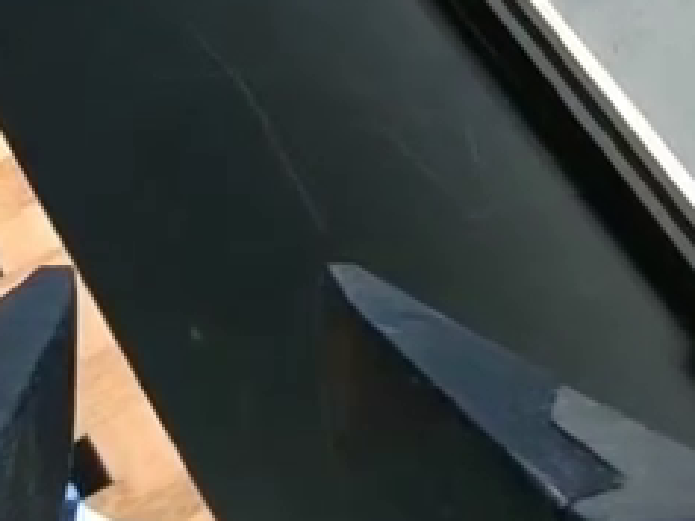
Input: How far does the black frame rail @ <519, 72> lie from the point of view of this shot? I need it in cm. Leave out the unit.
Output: 46.5
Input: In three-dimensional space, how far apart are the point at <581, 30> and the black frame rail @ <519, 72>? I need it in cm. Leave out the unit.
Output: 111.7
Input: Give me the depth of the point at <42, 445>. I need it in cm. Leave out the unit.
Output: 8.0
